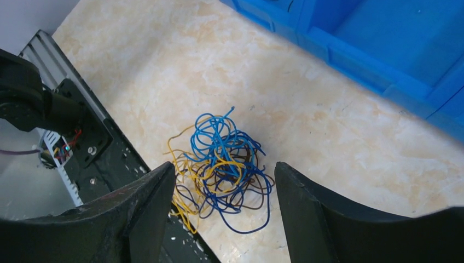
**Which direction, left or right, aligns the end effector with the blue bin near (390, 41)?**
Right

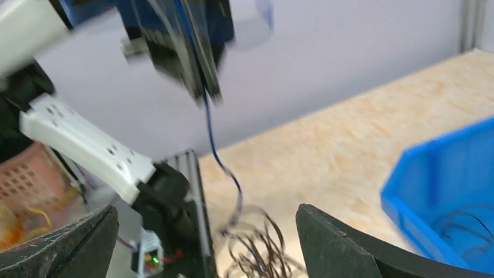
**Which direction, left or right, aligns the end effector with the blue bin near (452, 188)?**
Right

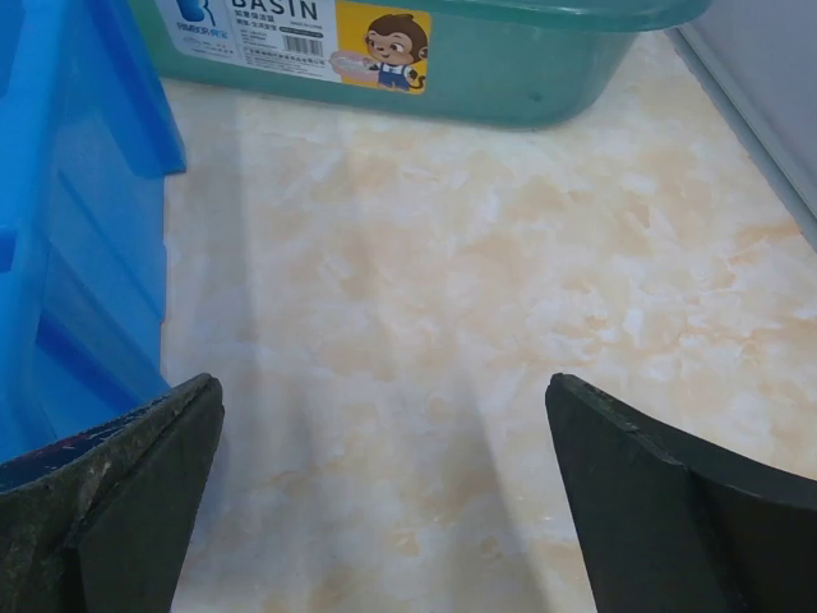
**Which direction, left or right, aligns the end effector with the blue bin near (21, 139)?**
Left

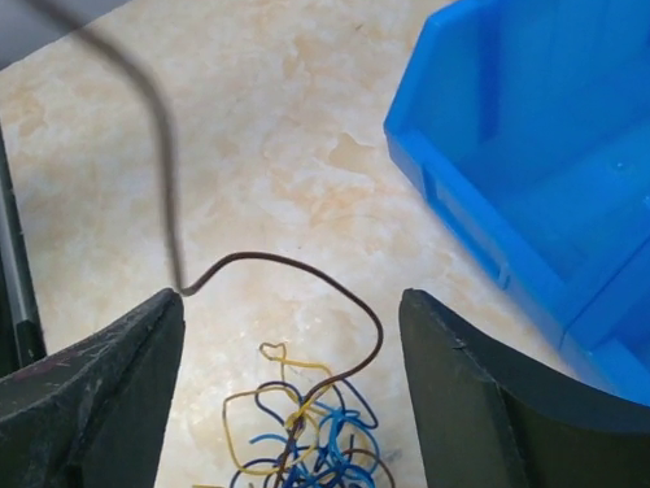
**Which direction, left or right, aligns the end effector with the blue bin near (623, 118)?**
Right

